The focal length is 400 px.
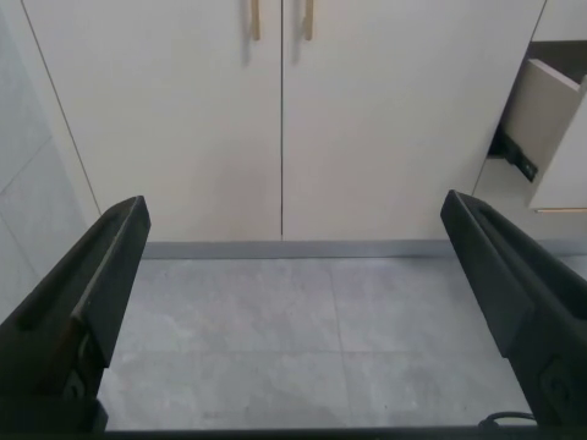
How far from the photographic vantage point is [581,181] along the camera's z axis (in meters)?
0.682

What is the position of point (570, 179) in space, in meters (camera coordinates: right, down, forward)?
(0.448, -0.066, 0.674)

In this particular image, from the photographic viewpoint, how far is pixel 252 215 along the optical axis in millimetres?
895

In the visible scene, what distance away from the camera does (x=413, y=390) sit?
78.9 centimetres

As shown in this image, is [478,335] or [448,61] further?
[478,335]

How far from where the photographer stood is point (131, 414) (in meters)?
0.721

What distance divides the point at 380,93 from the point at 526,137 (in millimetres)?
261

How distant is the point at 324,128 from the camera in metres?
0.763

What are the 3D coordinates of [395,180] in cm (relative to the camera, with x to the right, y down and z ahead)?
(21.0, -8.2, 84.8)

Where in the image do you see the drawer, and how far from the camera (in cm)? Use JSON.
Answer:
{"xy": [586, 135], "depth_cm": 61.6}

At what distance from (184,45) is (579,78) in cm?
68.2

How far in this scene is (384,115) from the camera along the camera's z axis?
75.1 centimetres

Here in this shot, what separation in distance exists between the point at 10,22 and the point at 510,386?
110.5 centimetres

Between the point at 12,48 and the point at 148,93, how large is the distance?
22.0 cm

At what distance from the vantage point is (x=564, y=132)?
615mm

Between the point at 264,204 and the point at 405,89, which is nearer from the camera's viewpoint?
the point at 405,89

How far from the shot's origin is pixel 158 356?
82.0 cm

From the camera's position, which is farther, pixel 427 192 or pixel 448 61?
pixel 427 192
